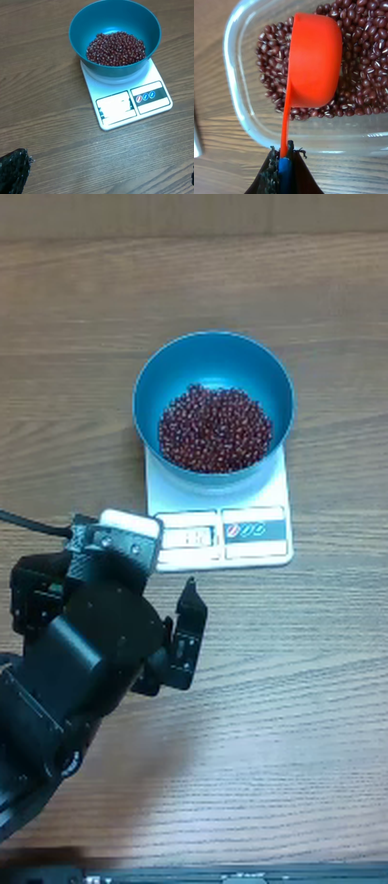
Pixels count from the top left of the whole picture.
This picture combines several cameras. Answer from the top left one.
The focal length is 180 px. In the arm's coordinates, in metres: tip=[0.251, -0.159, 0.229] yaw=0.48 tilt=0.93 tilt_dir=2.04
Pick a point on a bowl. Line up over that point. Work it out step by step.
Bowl: at (114, 36)
Going straight down, the gripper lands at: (111, 177)
Error right in the image: about 0.001 m
Error up in the image: about 0.280 m
Image right, in the arm's axes = (cos(yaw), sin(yaw)) = (cos(0.48), sin(0.48)) = (0.887, 0.462)
Image up, in the arm's axes = (-sin(yaw), cos(yaw)) = (-0.462, 0.887)
Move = error right * image right + error up * image up = 0.001 * (0.887, 0.462) + 0.280 * (-0.462, 0.887) = (-0.128, 0.249) m
Goal = tip + move = (0.251, -0.159) + (-0.128, 0.249) = (0.123, 0.090) m
Distance to move = sqrt((-0.128)^2 + 0.249^2) = 0.280 m
Already lined up (within 0.02 m)? 0.280 >= 0.02, so no
